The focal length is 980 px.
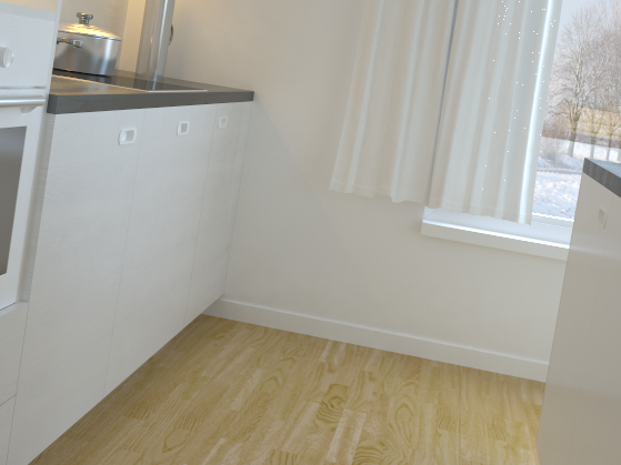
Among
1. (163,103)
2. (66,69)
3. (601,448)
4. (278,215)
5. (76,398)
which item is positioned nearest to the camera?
(601,448)

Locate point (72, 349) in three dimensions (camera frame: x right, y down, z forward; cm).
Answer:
(-58, 28, 244)

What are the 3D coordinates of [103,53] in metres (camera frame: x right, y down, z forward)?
(-0.67, -0.57, 3.11)

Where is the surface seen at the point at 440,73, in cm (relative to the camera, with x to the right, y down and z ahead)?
(50, -61, 377)

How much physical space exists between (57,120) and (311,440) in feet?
4.50

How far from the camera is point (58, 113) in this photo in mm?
2054

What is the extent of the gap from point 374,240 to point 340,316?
1.14 feet

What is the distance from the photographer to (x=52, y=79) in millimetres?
2586

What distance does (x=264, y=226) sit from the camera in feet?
13.3

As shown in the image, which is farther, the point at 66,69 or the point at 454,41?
the point at 454,41

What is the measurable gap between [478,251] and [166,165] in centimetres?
152

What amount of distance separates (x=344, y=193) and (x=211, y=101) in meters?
0.87

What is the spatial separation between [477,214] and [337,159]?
58 cm

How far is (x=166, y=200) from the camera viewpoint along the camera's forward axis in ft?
9.85

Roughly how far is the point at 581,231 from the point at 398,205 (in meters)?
1.34

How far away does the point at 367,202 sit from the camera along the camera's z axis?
3986 mm

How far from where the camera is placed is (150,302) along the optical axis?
305cm

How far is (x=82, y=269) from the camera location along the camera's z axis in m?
2.39

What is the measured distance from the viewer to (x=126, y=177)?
2580 millimetres

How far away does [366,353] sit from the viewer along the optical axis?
13.0 ft

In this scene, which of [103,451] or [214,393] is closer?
[103,451]

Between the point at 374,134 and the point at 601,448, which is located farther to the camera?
the point at 374,134

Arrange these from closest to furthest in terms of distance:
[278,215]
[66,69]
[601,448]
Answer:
[601,448] < [66,69] < [278,215]
